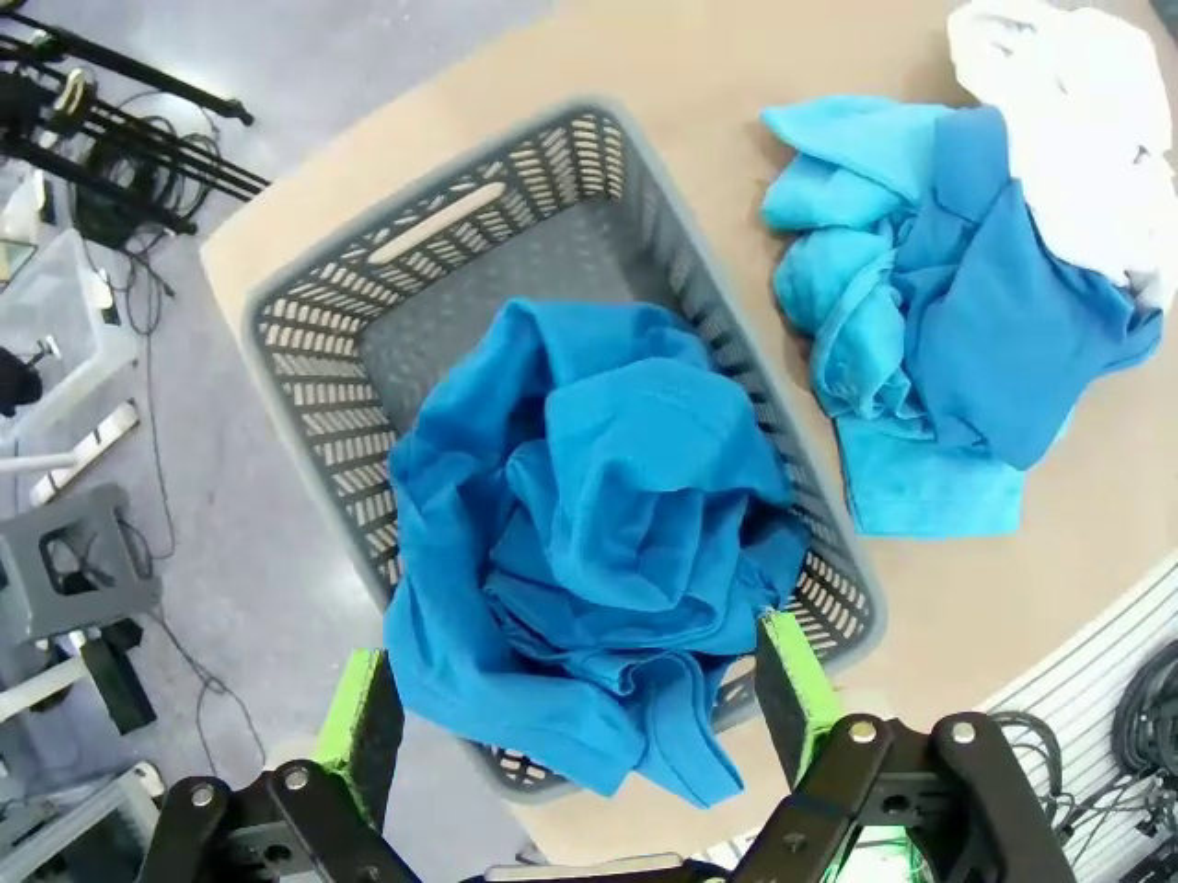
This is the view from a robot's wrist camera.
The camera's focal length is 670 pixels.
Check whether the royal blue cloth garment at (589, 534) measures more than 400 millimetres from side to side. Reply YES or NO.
NO
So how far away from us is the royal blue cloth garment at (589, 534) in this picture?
The range from the camera to the royal blue cloth garment at (589, 534) is 26.2 centimetres.
